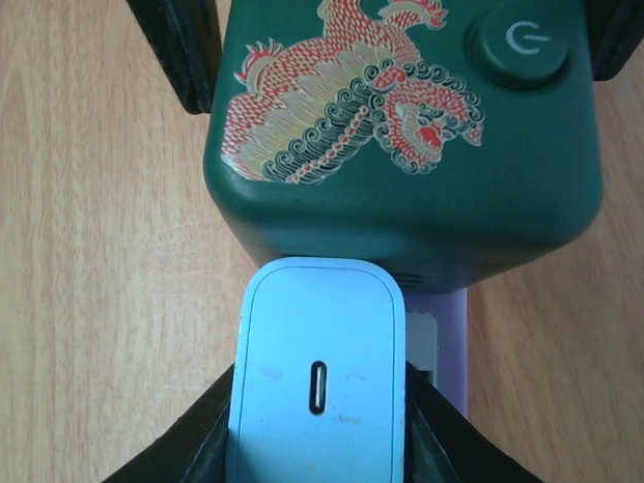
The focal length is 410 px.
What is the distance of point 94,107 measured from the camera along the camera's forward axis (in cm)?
16.7

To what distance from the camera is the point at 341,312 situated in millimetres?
71

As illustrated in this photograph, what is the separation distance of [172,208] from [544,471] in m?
0.151

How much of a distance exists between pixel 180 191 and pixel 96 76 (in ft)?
0.224

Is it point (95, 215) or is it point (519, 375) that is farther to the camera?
point (95, 215)

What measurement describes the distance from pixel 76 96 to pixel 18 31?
4.8cm

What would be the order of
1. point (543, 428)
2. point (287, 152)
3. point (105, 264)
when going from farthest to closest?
point (105, 264)
point (543, 428)
point (287, 152)

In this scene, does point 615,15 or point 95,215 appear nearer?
point 615,15

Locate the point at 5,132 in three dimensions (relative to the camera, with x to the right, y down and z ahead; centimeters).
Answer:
(-13.2, -4.6, 16.7)

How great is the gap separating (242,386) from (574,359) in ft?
0.374

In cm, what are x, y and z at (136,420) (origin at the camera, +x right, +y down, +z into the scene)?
(-6.2, 5.9, 13.4)

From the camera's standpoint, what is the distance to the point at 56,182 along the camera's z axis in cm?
15.9

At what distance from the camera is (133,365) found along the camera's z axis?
0.456ft

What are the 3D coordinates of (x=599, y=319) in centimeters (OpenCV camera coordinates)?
(9.1, 2.6, 13.3)

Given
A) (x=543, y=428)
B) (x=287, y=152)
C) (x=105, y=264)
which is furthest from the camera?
(x=105, y=264)

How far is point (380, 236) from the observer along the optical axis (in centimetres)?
5.7

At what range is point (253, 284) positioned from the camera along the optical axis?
7.2 centimetres

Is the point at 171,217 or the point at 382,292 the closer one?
the point at 382,292

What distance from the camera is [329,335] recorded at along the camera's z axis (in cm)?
7.0

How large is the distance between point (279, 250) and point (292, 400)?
0.025 meters

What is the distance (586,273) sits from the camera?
138mm

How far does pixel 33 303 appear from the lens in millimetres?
147

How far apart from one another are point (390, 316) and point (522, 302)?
8.6cm
